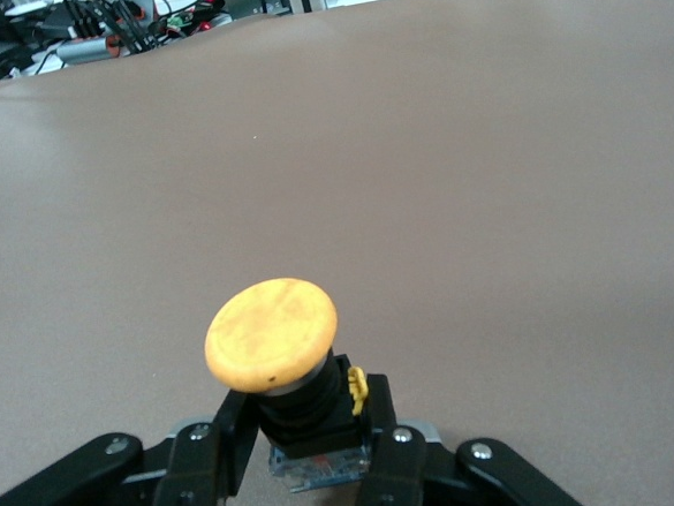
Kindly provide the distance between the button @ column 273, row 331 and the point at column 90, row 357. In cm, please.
18.0 centimetres.
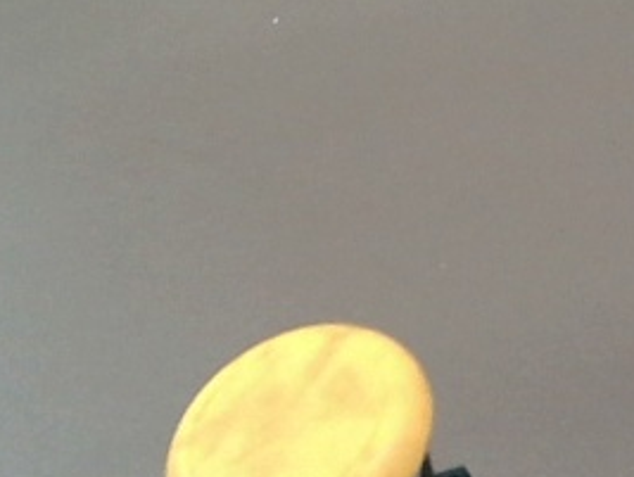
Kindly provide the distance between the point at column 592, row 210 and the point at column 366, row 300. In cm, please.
6.6 centimetres.
